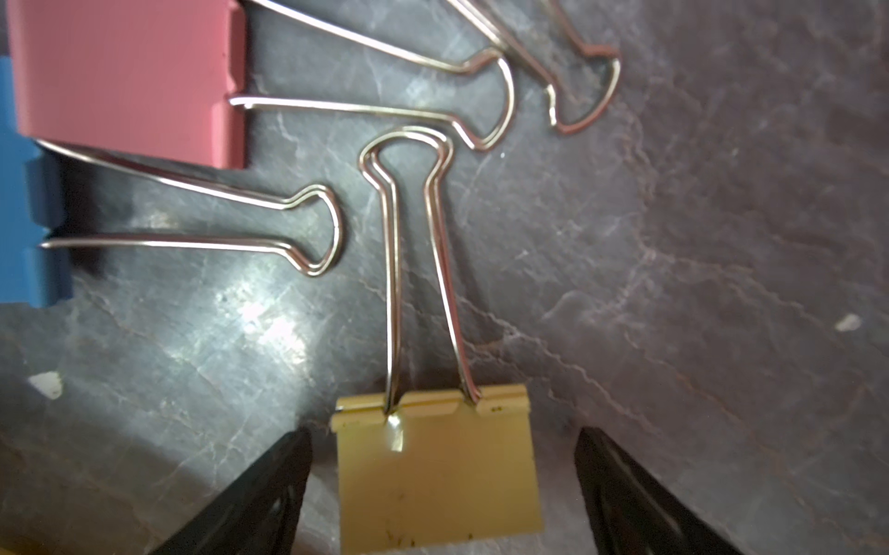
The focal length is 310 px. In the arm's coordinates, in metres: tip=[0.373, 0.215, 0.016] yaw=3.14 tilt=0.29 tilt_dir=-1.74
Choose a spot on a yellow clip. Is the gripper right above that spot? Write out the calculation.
Yellow clip: pixel (438, 475)
Going straight down, the gripper lands at: (440, 451)
Gap right in the image ≈ -0.001 m
Gap up in the image ≈ 0.006 m (as if seen from straight overhead; perspective puts the point's pixel below the landing spot)
Image right, in the arm's axes = (cos(yaw), sin(yaw)) = (cos(3.14), sin(3.14)) = (-1.000, 0.002)
Image up, in the arm's axes = (-sin(yaw), cos(yaw)) = (-0.002, -1.000)
Move = gap right × image right + gap up × image up = -0.001 × (-1.000, 0.002) + 0.006 × (-0.002, -1.000) = (0.001, -0.006) m
Target = tip + move = (0.373, 0.215) + (0.001, -0.006) = (0.374, 0.209) m
Distance to move = √(0.001² + (-0.006)²) = 0.006 m
Lined up (within 0.02 m)? 0.006 < 0.02, so yes
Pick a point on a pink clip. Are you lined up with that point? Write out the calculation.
Pink clip: pixel (125, 77)
Going straight down, the gripper lands at: (440, 451)
Gap right in the image ≈ -0.070 m
Gap up in the image ≈ 0.094 m
Image right, in the arm's axes = (cos(yaw), sin(yaw)) = (cos(3.14), sin(3.14)) = (-1.000, 0.002)
Image up, in the arm's axes = (-sin(yaw), cos(yaw)) = (-0.002, -1.000)
Move = gap right × image right + gap up × image up = -0.070 × (-1.000, 0.002) + 0.094 × (-0.002, -1.000) = (0.070, -0.094) m
Target = tip + move = (0.373, 0.215) + (0.070, -0.094) = (0.443, 0.121) m
Distance to move = √(0.070² + (-0.094)²) = 0.117 m
Lined up (within 0.02 m)? 0.117 ≥ 0.02, so no
